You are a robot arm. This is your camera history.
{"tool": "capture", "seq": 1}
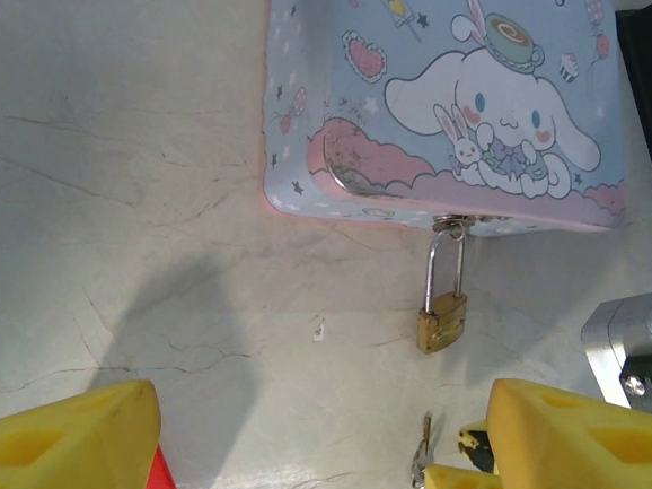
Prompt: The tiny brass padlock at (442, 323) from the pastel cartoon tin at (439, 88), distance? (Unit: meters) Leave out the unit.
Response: 0.120

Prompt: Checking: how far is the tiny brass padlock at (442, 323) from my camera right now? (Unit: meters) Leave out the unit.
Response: 0.233

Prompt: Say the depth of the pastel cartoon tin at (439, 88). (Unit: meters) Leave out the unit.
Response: 0.172

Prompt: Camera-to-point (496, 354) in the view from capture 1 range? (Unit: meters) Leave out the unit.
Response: 0.277

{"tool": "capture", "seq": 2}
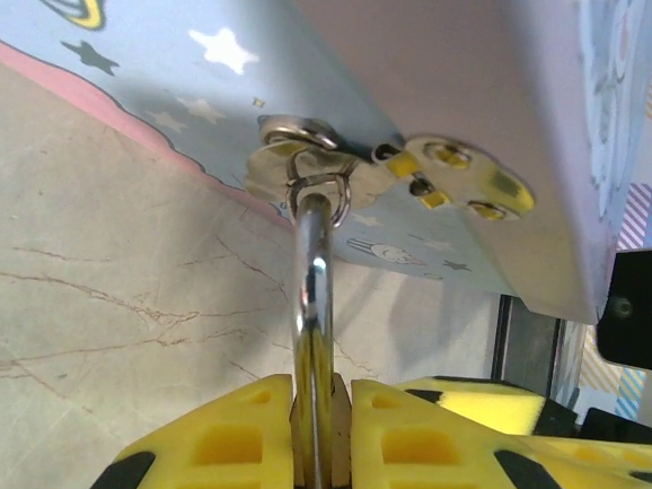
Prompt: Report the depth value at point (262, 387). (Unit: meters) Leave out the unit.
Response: 0.084

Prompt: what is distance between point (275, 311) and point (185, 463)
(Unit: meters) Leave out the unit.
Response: 0.064

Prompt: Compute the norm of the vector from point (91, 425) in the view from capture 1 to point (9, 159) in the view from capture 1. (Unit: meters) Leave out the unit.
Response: 0.140

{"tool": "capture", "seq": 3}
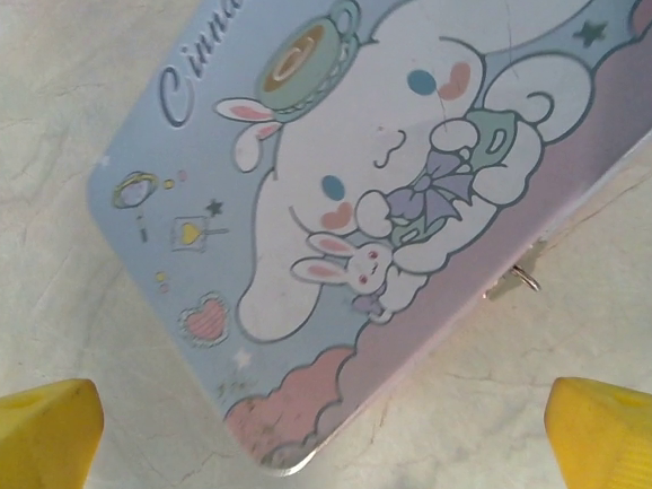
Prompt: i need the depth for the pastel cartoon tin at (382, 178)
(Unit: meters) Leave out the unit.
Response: 0.113

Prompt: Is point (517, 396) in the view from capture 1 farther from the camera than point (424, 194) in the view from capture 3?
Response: No

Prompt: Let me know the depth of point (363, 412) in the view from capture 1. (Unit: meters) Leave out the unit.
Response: 0.229

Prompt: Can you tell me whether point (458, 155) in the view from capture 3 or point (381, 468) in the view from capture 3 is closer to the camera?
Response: point (458, 155) in the view from capture 3

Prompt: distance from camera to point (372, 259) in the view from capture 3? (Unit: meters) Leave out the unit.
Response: 0.113

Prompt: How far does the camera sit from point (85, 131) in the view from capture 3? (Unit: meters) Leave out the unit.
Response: 0.288

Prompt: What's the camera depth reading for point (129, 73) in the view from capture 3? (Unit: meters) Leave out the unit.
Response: 0.272

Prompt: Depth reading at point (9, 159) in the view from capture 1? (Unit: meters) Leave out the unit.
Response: 0.165

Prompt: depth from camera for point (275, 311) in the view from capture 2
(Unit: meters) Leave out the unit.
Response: 0.125

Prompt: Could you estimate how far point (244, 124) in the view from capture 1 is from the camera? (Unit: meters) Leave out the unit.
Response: 0.211

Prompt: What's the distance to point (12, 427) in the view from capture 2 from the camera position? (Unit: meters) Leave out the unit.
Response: 0.075

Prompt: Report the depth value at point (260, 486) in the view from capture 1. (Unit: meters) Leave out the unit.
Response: 0.200

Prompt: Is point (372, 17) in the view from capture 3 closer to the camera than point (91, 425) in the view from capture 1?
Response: No

